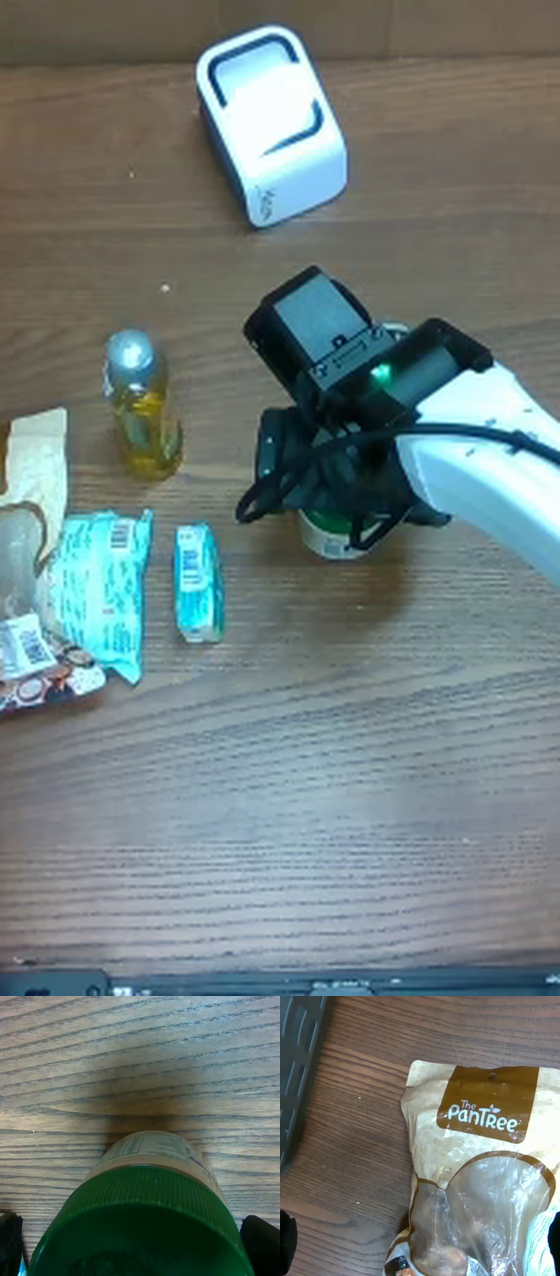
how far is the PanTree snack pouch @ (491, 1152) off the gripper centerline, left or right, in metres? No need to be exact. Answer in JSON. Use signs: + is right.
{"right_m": 0.06}
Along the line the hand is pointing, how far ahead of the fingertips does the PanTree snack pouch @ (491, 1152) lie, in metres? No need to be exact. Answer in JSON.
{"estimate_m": 0.10}
